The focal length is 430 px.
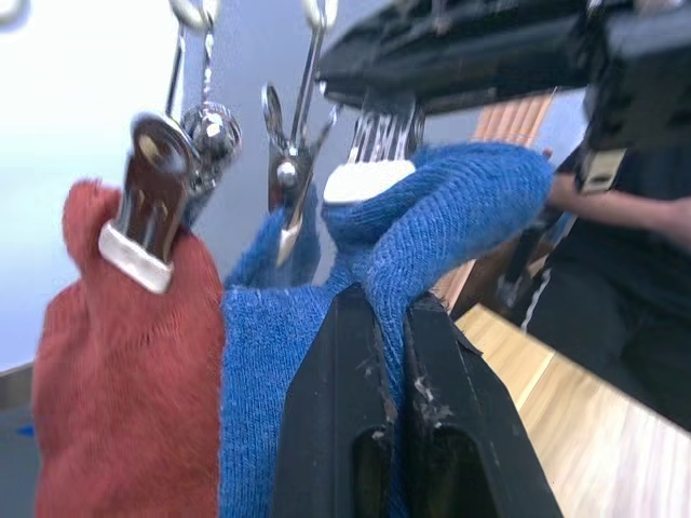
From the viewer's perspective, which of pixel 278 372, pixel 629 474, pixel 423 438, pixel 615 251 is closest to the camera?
pixel 423 438

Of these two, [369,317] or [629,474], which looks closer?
[369,317]

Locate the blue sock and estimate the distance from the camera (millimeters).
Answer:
[443, 216], 83 millimeters

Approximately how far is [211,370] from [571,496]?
0.313 metres

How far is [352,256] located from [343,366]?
0.157 ft

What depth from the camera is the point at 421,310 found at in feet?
0.252

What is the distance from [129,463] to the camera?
10.8 cm

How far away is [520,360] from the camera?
16.74 inches

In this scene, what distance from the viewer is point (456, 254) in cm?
8.3

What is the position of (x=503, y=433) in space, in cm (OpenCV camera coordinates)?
(2.3, 2.4, 5.9)

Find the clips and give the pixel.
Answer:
(152, 194)

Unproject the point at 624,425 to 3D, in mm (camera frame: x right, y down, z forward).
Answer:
(258, 149, 377)

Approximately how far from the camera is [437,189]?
3.53 inches

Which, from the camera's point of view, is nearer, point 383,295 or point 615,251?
point 383,295

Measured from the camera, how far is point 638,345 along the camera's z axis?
899 millimetres

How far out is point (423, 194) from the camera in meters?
0.092

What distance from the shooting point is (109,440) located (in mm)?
112

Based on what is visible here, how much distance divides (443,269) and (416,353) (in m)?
0.021

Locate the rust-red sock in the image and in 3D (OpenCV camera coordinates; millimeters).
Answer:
(120, 357), at (-59, 26, 114)

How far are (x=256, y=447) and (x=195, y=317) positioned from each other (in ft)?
0.132
